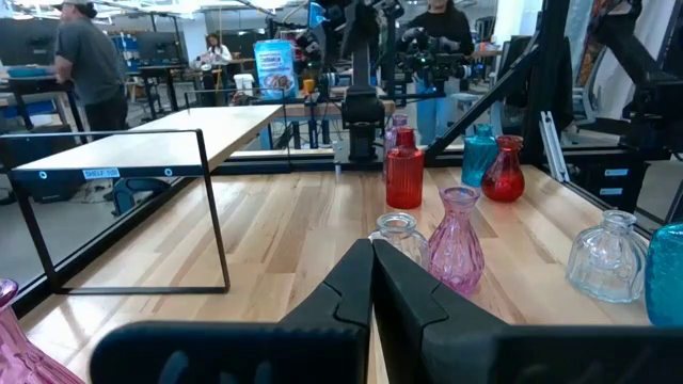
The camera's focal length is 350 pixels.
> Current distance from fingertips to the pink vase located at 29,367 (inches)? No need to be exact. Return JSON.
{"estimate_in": 8}
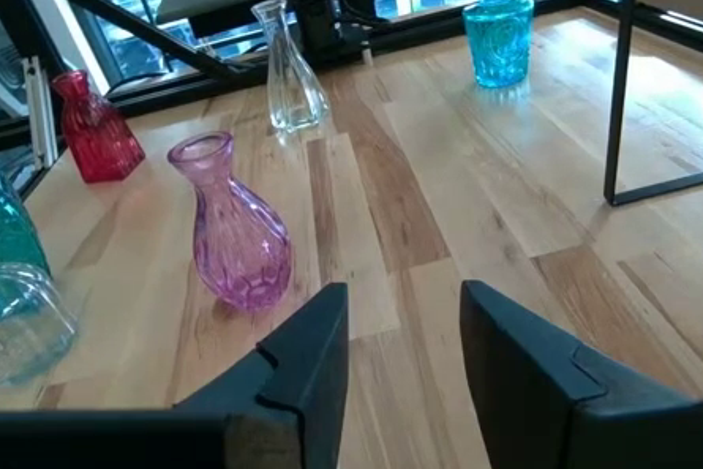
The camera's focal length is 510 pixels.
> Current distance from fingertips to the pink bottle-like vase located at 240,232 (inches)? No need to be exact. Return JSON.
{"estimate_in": 8}
